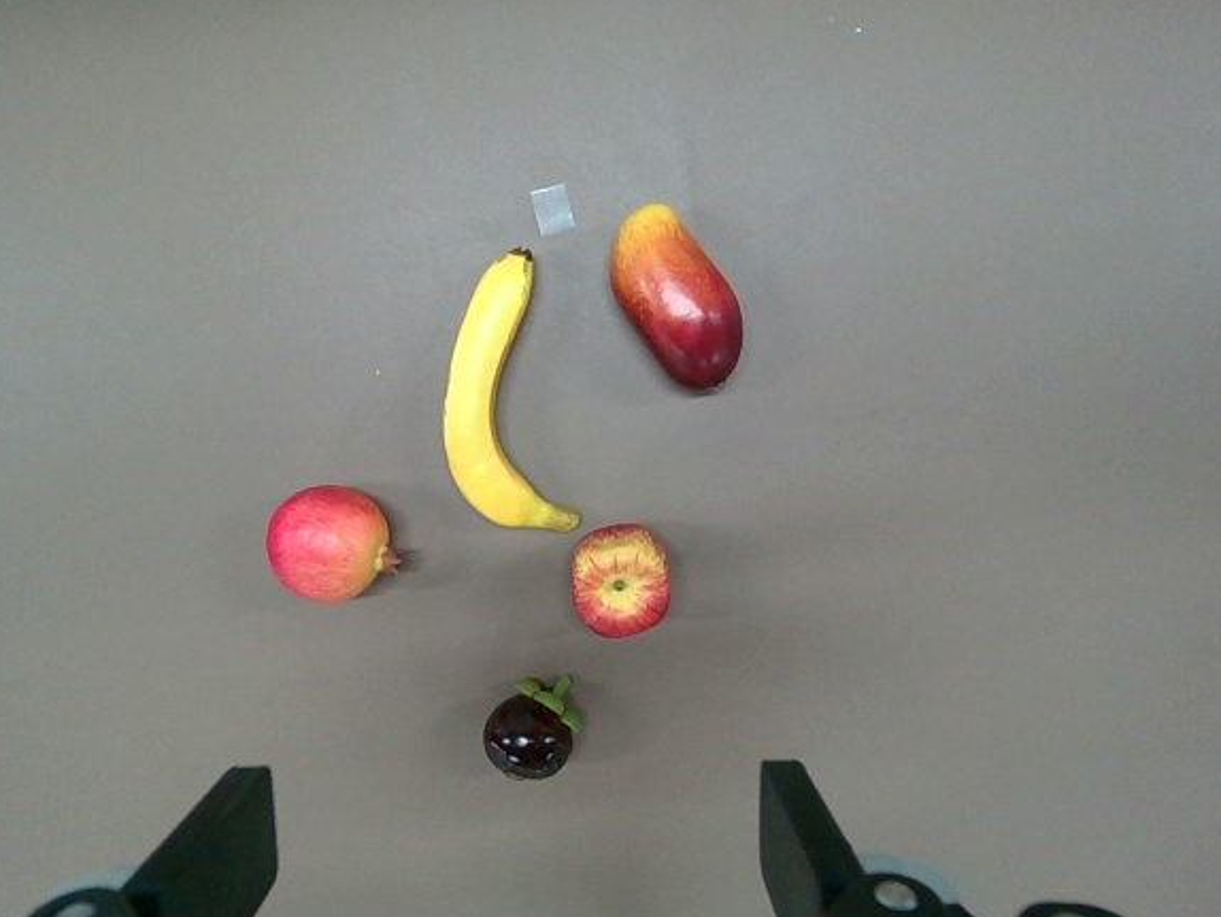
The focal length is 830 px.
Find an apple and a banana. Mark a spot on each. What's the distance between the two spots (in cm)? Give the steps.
Apple: pixel (622, 584), depth ≈ 52.9 cm
Banana: pixel (486, 473), depth ≈ 55.0 cm
Gap across the image ≈ 11.4 cm
Depth gap = 55.0 - 52.9 = 2.1 cm
Total distance = sqrt(gap across the image^2 + depth gap^2) = sqrt(11.4^2 + 2.1^2) = 11.6 cm
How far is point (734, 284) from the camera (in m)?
0.556
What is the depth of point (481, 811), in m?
0.620
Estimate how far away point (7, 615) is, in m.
0.608
